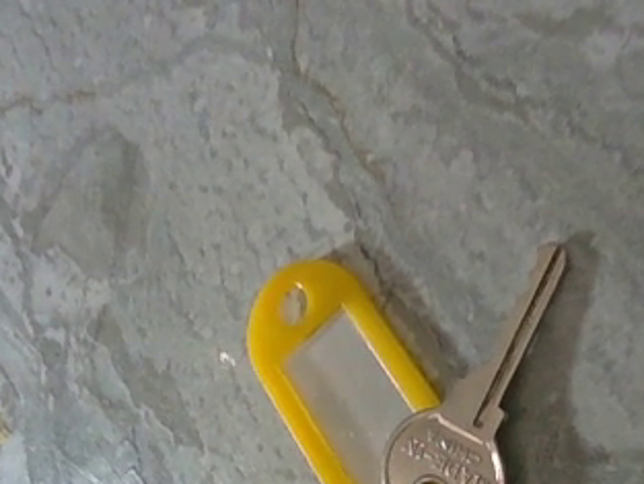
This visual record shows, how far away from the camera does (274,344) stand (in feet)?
0.412

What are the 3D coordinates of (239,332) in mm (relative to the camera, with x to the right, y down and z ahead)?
(-14, 15, 136)

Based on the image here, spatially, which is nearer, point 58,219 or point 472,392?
point 472,392

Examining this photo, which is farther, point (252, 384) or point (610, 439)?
point (252, 384)

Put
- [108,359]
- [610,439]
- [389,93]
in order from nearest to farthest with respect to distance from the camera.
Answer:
[610,439], [389,93], [108,359]

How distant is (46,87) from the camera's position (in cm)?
17.9

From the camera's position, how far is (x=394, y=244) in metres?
0.118

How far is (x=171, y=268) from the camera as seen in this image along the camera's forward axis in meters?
0.148

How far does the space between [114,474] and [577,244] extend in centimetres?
9.9

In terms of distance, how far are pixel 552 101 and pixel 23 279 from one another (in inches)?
4.75

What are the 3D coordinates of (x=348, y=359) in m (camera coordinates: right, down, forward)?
(0.004, 0.018, 0.120)

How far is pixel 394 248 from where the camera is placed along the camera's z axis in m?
0.118

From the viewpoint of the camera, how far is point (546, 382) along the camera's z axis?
100 millimetres

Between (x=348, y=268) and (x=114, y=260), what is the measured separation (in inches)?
2.22

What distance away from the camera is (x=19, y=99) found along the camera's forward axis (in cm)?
18.5

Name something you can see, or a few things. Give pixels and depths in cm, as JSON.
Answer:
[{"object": "yellow plastic key tag", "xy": [336, 400], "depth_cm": 12.0}, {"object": "silver key", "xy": [474, 427], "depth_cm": 10.4}]

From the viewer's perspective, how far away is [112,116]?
0.164 meters

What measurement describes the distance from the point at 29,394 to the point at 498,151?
0.377 ft
